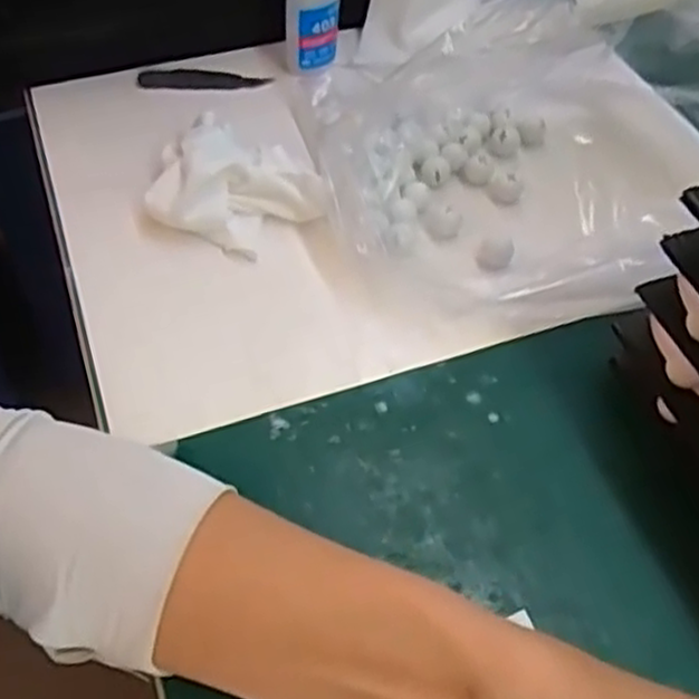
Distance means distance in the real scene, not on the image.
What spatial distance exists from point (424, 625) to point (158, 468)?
4.37 inches

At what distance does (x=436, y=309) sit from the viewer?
0.392 metres

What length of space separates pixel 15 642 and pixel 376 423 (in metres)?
0.340

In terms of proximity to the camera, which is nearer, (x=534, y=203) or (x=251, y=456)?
(x=251, y=456)

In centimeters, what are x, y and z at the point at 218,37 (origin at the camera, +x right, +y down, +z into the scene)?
(-8.5, -20.3, 52.0)

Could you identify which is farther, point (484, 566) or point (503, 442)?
point (503, 442)

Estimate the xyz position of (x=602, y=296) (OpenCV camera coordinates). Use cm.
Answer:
(12.2, -2.7, 41.1)

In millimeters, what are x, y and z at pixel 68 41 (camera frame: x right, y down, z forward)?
(-166, -183, 468)

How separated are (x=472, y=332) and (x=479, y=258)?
5.3 cm

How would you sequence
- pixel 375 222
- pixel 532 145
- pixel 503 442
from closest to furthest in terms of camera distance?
pixel 503 442, pixel 375 222, pixel 532 145

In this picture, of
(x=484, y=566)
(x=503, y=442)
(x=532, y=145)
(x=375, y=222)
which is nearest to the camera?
(x=484, y=566)

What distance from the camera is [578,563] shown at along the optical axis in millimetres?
344

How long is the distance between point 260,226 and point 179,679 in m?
0.236

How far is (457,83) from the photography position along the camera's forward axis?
435 millimetres

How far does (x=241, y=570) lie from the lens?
278 millimetres

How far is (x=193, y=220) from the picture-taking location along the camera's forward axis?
42.5 centimetres

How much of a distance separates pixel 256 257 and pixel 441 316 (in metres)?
0.103

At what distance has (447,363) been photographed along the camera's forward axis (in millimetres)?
399

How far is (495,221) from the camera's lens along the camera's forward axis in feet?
1.486

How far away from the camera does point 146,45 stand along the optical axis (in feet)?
1.643

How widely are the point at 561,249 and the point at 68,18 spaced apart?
30.5cm

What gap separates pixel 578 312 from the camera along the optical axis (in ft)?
1.354

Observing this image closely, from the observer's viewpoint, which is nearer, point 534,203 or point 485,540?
point 485,540
